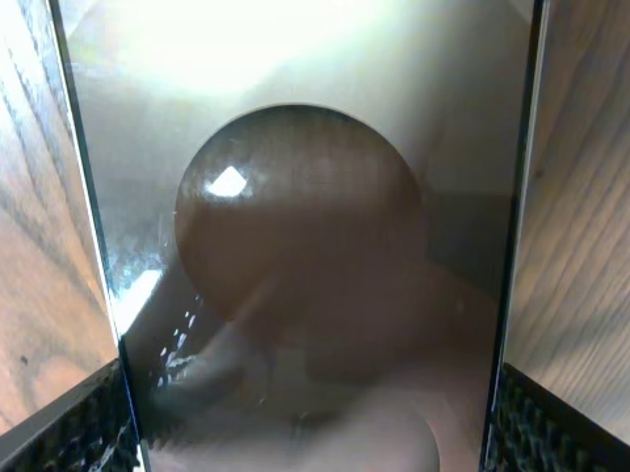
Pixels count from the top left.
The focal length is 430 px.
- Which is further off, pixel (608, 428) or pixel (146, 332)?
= pixel (608, 428)
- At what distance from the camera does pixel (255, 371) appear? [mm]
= 87
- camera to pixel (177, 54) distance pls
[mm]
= 74
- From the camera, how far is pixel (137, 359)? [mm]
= 88
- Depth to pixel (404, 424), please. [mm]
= 89
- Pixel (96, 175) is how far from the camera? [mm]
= 81
